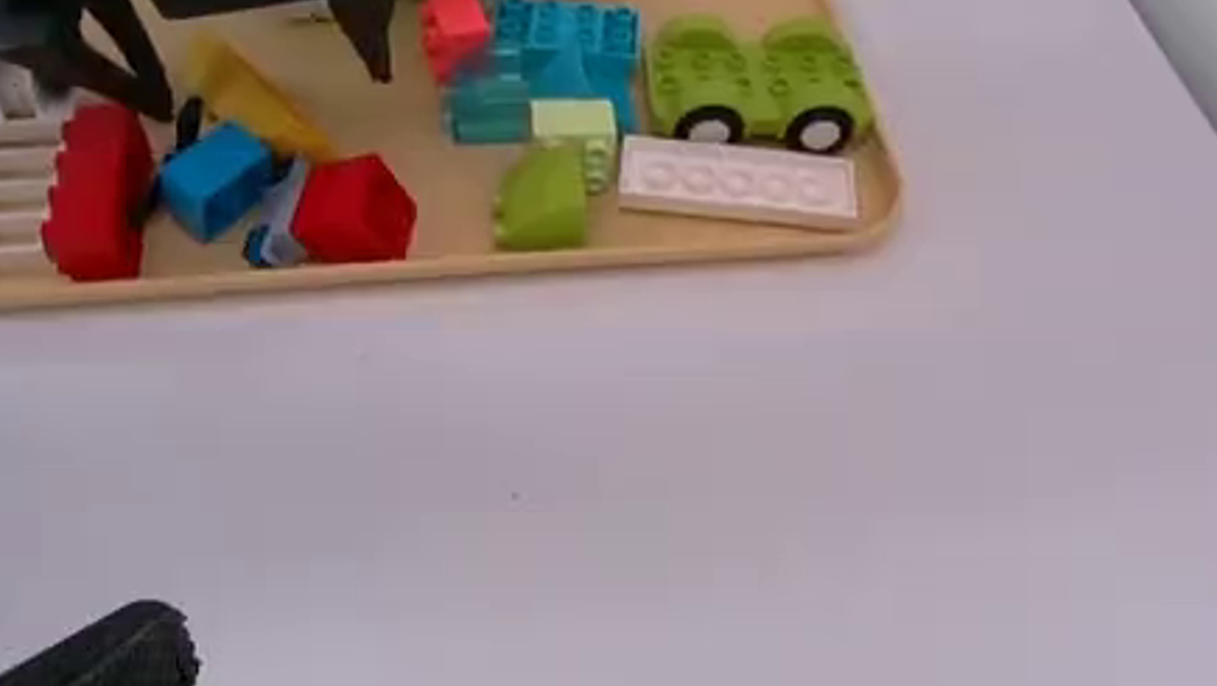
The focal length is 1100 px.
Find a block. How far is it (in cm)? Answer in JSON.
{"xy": [667, 175], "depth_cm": 44.3}
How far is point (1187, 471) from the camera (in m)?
0.402
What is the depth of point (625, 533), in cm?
35.7
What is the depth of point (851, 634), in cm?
34.6
